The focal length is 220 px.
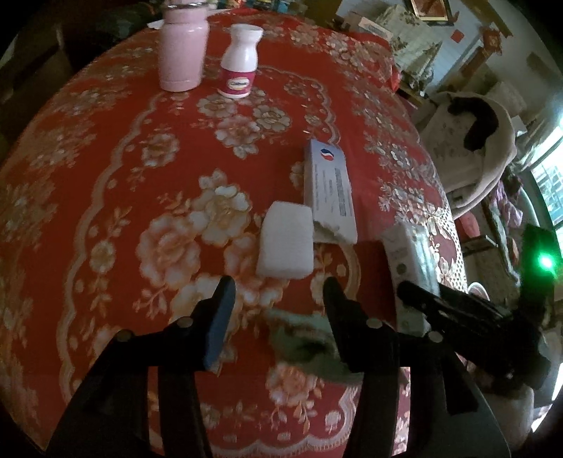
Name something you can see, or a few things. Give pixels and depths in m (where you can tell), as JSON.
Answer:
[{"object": "magenta label", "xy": [237, 82], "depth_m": 0.238}, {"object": "white foam block", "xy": [286, 245], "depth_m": 0.162}, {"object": "pink flask", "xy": [182, 48]}, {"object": "torn white medicine box", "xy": [328, 190], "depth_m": 0.210}, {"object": "green cloth", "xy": [309, 344], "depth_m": 0.128}]

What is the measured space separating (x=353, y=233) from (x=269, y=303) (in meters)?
0.101

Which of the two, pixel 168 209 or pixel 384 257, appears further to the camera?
pixel 384 257

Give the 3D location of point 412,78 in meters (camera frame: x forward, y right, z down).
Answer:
(1.895, 1.738, -1.970)

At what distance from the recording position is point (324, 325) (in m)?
0.133

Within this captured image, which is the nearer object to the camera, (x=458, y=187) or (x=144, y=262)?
(x=144, y=262)

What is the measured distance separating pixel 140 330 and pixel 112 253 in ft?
0.225

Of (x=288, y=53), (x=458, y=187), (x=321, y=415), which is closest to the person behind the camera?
(x=321, y=415)

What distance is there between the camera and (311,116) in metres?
0.293

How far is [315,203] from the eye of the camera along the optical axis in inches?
7.85

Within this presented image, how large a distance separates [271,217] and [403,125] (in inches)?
17.50

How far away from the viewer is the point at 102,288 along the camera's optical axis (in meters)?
0.130

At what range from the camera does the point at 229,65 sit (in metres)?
0.215

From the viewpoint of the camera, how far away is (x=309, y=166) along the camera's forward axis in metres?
0.222

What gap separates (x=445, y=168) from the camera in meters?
0.664

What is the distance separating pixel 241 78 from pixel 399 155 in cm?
29.0

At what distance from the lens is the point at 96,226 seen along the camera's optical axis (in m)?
0.147

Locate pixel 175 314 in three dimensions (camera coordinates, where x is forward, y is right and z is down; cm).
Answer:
(14.4, -7.9, 6.5)
